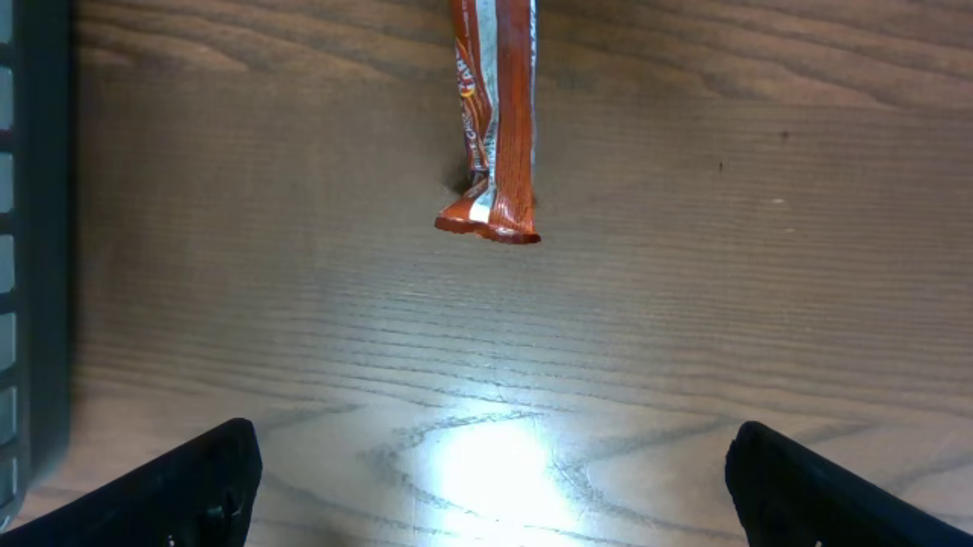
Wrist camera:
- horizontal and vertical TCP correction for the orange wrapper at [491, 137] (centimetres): 0 right / 3 up
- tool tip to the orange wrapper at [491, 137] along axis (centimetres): 16
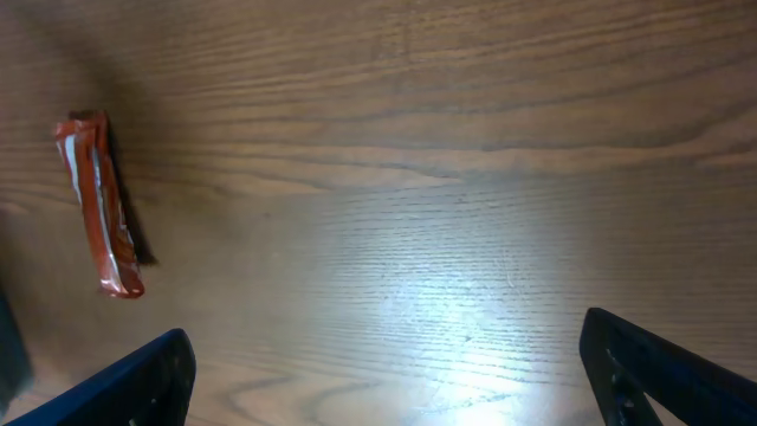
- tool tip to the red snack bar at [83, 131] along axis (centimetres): 25
